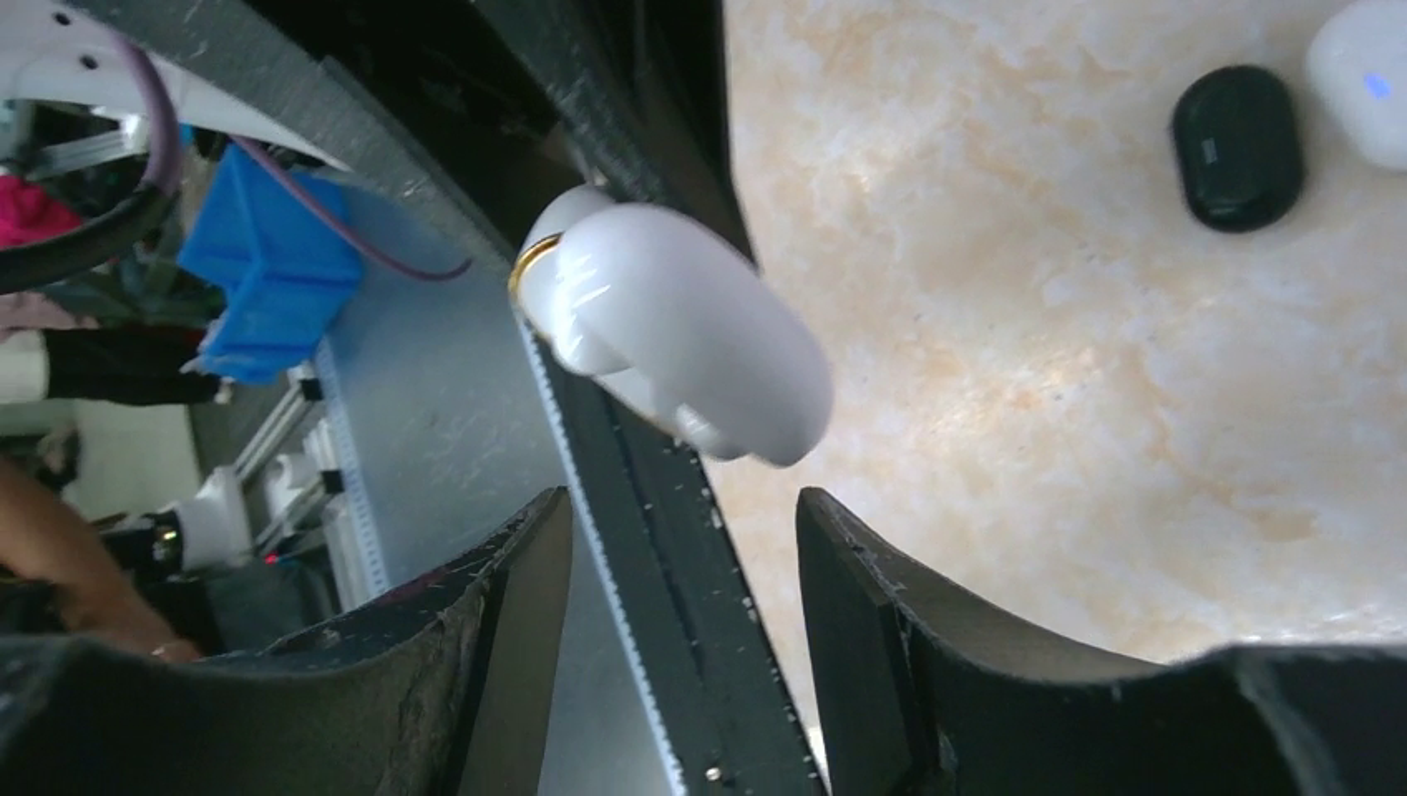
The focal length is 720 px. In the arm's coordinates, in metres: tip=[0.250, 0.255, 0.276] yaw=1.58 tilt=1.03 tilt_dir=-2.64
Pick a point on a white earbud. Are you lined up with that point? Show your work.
White earbud: at (652, 307)
Where the gripper would land if lowered straight down: (1019, 440)
Error right in the image ≈ 0.029 m, after correcting for the viewing angle (in raw pixels, the point is left of the landing spot)
Error up in the image ≈ 0.034 m
Image right, in the arm's axes = (cos(yaw), sin(yaw)) = (cos(1.58), sin(1.58)) = (-0.009, 1.000)
Image up, in the arm's axes = (-sin(yaw), cos(yaw)) = (-1.000, -0.009)
Move = error right * image right + error up * image up = 0.029 * (-0.009, 1.000) + 0.034 * (-1.000, -0.009) = (-0.034, 0.029) m
New position = tip + move = (0.250, 0.255) + (-0.034, 0.029) = (0.216, 0.284) m
Length of the move = sqrt((-0.034)^2 + 0.029^2) = 0.045 m
Lined up (within 0.02 m)? 0.045 >= 0.02, so no
